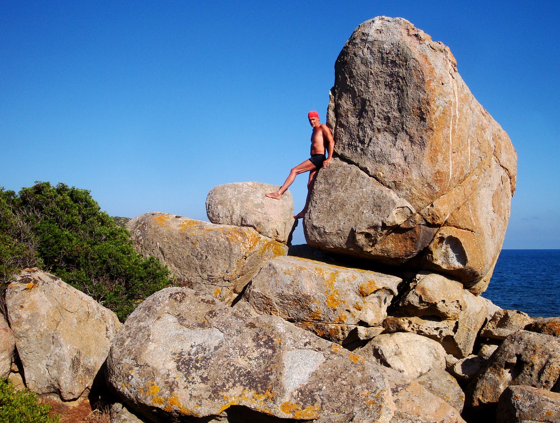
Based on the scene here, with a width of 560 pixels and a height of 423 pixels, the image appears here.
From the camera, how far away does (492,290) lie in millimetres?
39500

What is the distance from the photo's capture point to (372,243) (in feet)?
28.1

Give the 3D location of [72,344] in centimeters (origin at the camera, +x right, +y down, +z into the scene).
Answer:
(-283, 181, 615)

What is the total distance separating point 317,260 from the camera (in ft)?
31.7

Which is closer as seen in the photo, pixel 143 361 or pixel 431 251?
pixel 143 361

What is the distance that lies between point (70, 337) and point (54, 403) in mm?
841

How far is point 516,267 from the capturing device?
73.7 metres

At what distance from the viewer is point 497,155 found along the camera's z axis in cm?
984

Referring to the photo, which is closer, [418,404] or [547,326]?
[418,404]

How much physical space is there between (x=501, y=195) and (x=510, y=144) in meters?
1.60

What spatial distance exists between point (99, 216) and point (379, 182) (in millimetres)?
5269

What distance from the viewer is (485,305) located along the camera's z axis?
9.88 metres

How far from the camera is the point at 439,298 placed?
844cm

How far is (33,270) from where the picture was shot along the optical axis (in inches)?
257

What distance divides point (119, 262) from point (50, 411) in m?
2.67

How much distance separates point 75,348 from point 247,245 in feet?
11.4

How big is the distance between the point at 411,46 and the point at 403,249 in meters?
3.73

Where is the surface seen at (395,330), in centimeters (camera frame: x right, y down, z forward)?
(215, 220, 837)

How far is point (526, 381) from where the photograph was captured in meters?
6.33

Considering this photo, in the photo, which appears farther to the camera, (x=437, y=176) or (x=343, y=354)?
(x=437, y=176)

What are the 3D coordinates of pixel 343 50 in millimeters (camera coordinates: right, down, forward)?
(1264, -3219, 9016)
